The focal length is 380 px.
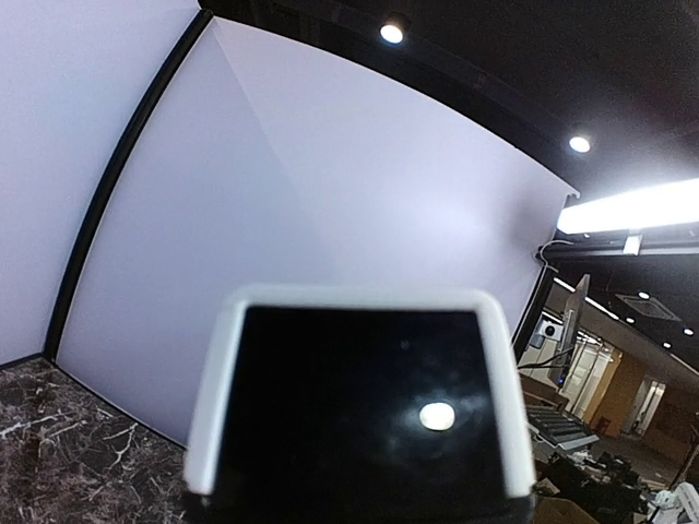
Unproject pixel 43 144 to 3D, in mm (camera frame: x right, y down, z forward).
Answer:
(-544, -218, 512)

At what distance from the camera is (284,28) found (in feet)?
9.070

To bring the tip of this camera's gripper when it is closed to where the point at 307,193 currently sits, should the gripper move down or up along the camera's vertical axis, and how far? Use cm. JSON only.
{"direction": "up", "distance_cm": 20.0}

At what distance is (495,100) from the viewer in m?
2.604

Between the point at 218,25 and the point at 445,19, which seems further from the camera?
the point at 445,19

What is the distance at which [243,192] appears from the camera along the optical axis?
774 millimetres

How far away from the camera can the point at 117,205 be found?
76.7 cm

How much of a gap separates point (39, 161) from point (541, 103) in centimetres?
290.4

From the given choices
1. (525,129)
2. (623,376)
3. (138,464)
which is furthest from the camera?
(623,376)

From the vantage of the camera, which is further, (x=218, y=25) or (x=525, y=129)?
(x=525, y=129)

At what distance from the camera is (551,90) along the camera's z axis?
7.085 feet

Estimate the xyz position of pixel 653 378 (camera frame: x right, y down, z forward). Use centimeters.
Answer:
(500.8, 183.4, 432.8)

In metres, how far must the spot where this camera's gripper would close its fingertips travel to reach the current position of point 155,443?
0.756

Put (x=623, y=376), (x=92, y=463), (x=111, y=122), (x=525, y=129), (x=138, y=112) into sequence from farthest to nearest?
(x=623, y=376) → (x=525, y=129) → (x=138, y=112) → (x=111, y=122) → (x=92, y=463)

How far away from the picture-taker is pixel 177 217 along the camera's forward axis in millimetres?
771

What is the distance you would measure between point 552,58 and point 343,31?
162.6 cm

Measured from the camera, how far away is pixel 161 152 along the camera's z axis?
770mm

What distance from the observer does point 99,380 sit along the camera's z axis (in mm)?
764

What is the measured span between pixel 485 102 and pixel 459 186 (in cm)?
236.9

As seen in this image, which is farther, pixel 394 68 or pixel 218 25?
pixel 394 68

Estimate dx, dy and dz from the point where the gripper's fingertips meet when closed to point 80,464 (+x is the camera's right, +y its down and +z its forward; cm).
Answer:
(-44.9, 29.1, 37.8)

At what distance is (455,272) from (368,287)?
19.4 cm

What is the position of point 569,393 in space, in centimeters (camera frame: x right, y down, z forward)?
(329.6, 186.9, 447.5)

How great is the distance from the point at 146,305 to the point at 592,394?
5.813m

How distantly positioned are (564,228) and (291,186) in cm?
56.5

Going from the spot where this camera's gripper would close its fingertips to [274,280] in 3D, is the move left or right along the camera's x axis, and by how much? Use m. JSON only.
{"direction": "left", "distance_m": 0.139}

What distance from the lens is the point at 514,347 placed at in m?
0.772
